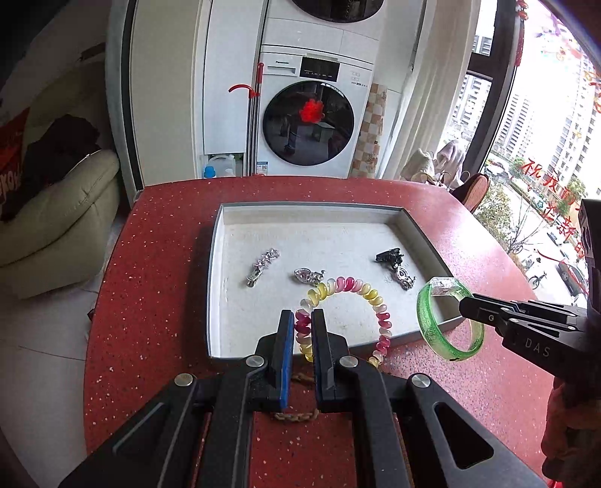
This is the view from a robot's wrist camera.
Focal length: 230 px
Which one is deeper in the image, the surface at (120, 195) or the surface at (306, 445)? Answer: The surface at (120, 195)
Please determine how far apart the surface at (482, 331) and the surface at (306, 445) are. Answer: Around 18.0 centimeters
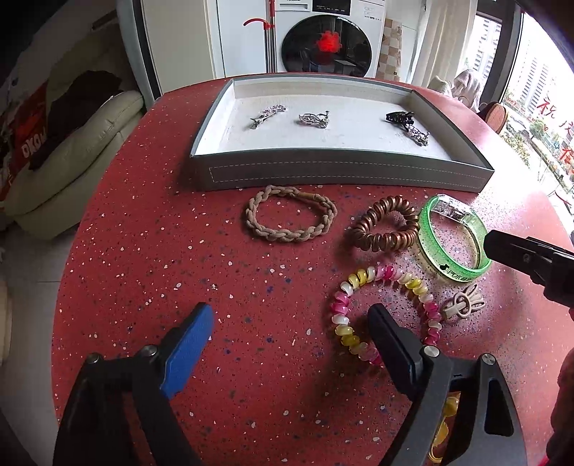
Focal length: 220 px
Which one is deeper in the image, the surface at (253, 114) or the surface at (332, 239)? Answer: The surface at (253, 114)
Please determine how far apart the surface at (278, 142) and the surface at (203, 237) are. Answer: Around 11.9 centimeters
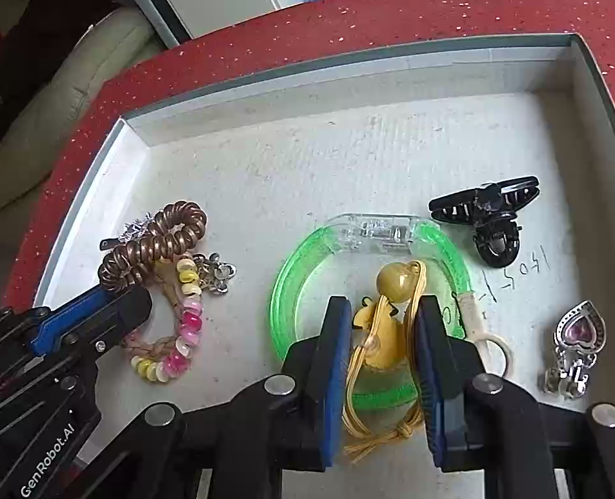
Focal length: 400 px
Which one is deeper in the image, the surface at (368, 409) or the surface at (495, 66)? Answer: The surface at (495, 66)
Please determine how far apart the surface at (76, 425) and the surface at (259, 258) are. Answer: Around 11.0 centimeters
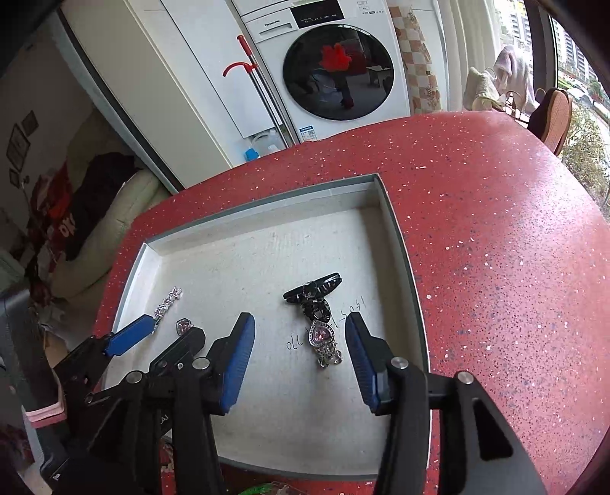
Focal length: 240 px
Which one is deeper in the image, the surface at (374, 157) or the surface at (429, 342)? Answer: The surface at (374, 157)
Please determine how far apart the surface at (320, 247) and the surface at (374, 157) are. Answer: Around 14.1 centimeters
